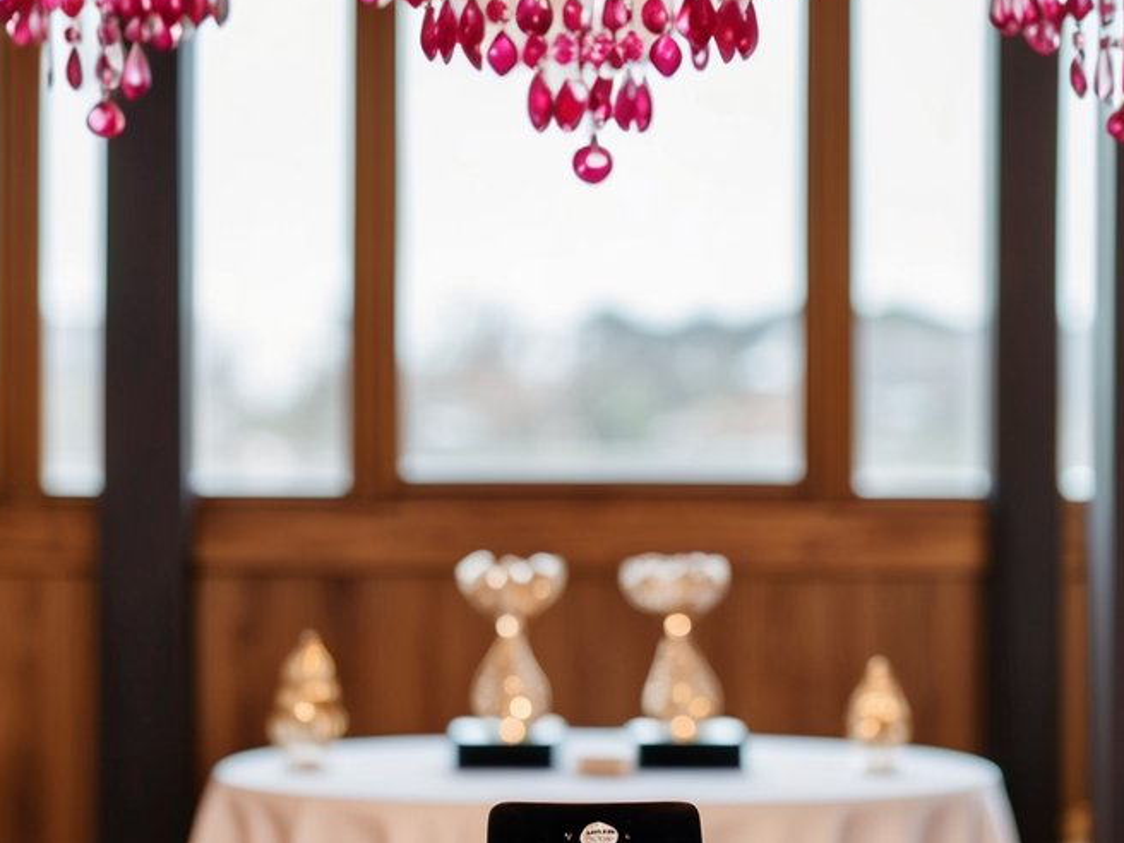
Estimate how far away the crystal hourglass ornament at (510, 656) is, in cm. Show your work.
Edge pixels: (511, 555), (508, 746)
Real size ≈ 37.2 cm
Size in pixels = √((511 - 508)² + (746 - 555)²) = 191 px
Focal length ≈ 2290 px
Depth = focal length × real size / size in pixels = 2290 × 37.2 / 191 = 446.0 cm
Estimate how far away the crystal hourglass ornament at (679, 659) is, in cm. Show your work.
Edge pixels: (675, 553), (686, 742)
Real size ≈ 36.8 cm
Size in pixels = √((686 - 675)² + (742 - 553)²) = 189 px
Depth = focal length × real size / size in pixels = 2290 × 36.8 / 189 = 445.9 cm
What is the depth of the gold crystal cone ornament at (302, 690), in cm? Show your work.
Edge pixels: (320, 638), (290, 764)
Real size ≈ 24.5 cm
Size in pixels = √((320 - 290)² + (764 - 638)²) = 130 px
Depth = focal length × real size / size in pixels = 2290 × 24.5 / 130 = 431.6 cm
